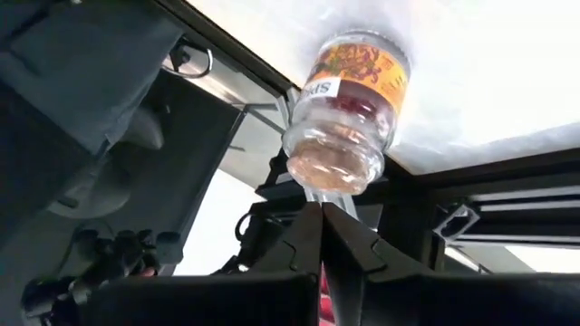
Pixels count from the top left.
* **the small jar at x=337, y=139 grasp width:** 4 centimeters
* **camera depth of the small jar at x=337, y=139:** 10 centimeters
